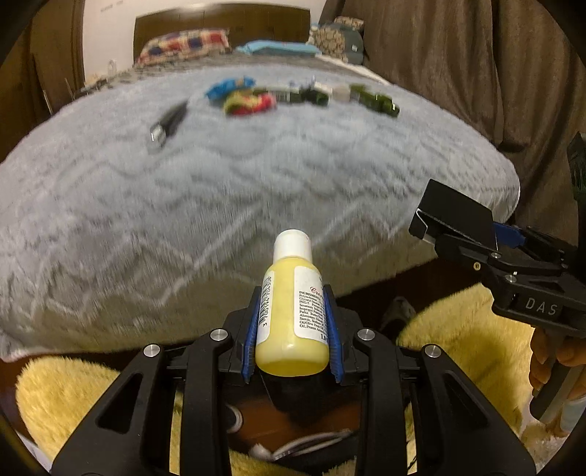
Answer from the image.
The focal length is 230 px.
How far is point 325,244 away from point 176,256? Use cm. Around 12.8 cm, point to point.
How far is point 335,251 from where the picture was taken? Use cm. The depth is 21.3 cm.
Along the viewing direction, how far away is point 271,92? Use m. Maybe 0.297 m.
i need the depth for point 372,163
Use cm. Roughly 22.0 cm from the viewpoint.
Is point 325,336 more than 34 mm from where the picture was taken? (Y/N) Y
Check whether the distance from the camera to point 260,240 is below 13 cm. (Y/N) N
